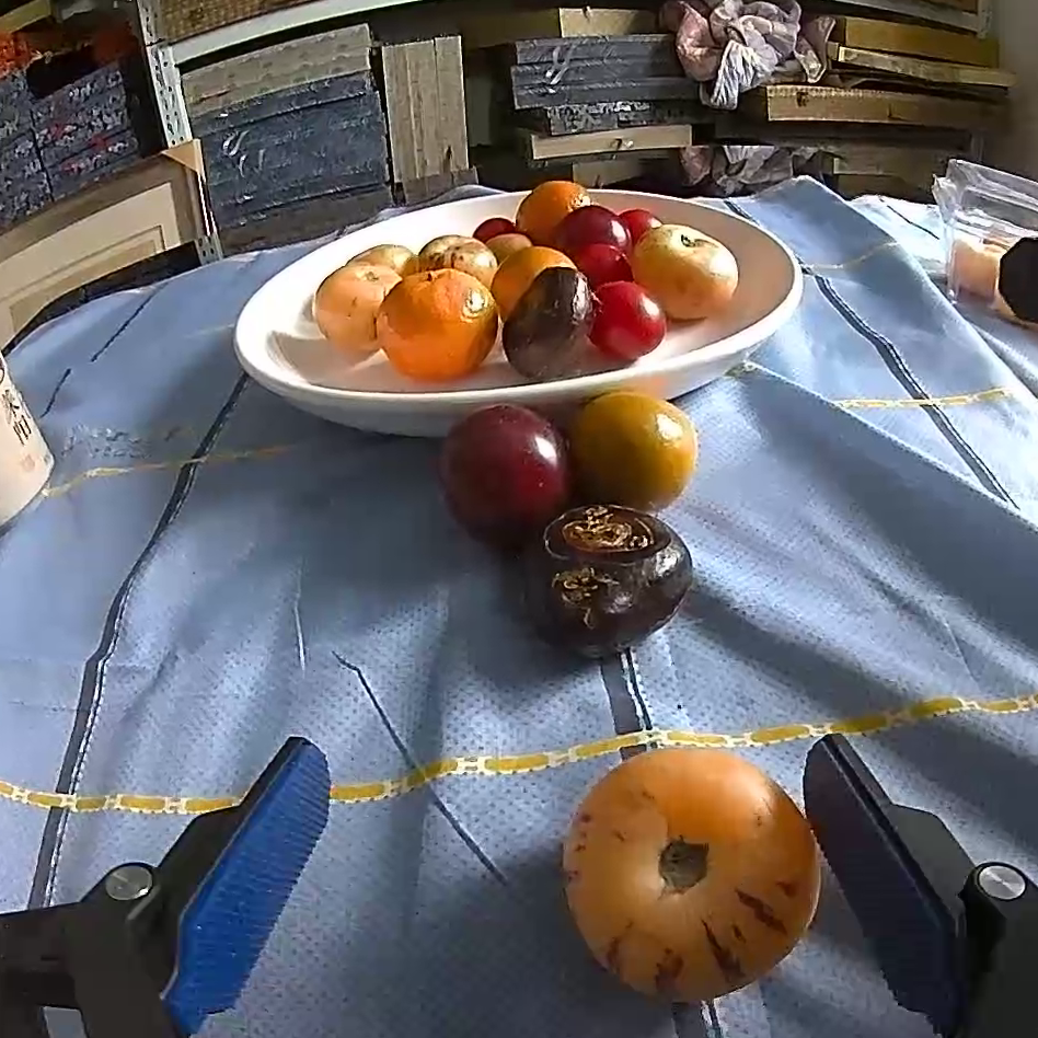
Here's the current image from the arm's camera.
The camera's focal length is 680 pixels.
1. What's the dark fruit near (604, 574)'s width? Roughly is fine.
~42 millimeters.
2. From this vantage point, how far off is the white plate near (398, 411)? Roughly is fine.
~200 millimeters.
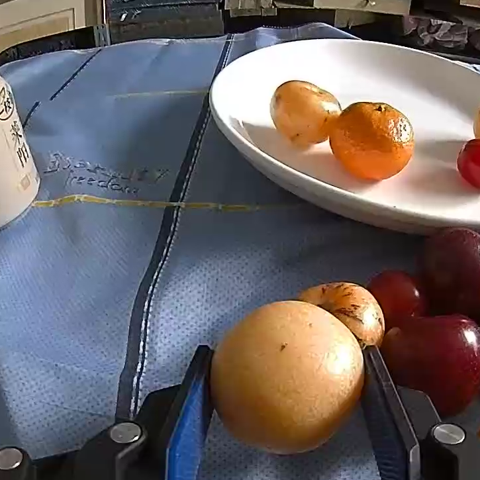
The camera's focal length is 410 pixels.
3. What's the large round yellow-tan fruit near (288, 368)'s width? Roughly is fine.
~40 millimeters.
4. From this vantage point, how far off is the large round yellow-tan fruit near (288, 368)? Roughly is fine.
~99 millimeters.
